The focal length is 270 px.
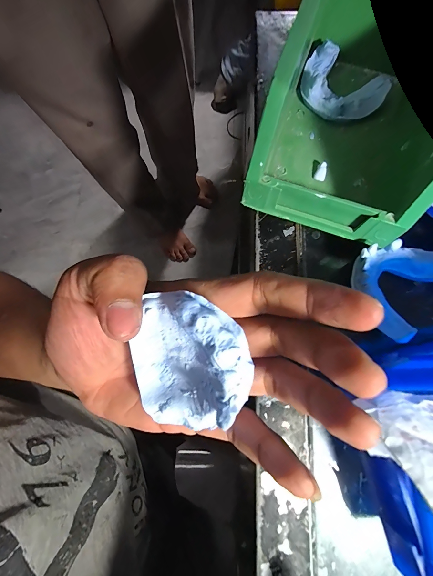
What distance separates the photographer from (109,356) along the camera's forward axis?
141mm

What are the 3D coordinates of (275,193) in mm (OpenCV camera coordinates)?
(37, -59, 169)

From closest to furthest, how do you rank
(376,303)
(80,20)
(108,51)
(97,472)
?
(376,303), (97,472), (80,20), (108,51)

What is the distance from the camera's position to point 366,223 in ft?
0.542

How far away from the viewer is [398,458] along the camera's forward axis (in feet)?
0.347

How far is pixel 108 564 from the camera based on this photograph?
0.234m

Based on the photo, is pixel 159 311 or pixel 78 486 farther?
pixel 78 486

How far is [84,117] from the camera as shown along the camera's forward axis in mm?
477

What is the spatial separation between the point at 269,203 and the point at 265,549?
21.0 centimetres

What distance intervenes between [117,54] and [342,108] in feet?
1.412

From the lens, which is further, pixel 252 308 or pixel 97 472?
pixel 97 472

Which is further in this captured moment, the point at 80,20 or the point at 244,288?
the point at 80,20

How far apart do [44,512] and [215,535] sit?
1.042 ft

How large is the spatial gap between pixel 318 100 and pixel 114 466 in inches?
15.08

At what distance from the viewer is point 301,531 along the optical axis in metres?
0.161

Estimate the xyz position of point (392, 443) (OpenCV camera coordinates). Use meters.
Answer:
(0.071, 0.063, 0.111)

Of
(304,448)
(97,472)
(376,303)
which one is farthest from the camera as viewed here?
(97,472)

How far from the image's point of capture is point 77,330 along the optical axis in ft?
0.432

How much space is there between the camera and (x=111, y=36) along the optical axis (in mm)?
410

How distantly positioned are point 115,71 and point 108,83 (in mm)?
24

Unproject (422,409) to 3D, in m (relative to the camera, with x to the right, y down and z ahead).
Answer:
(0.098, 0.058, 0.130)

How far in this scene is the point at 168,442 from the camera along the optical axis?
0.444 m

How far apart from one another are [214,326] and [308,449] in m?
0.124
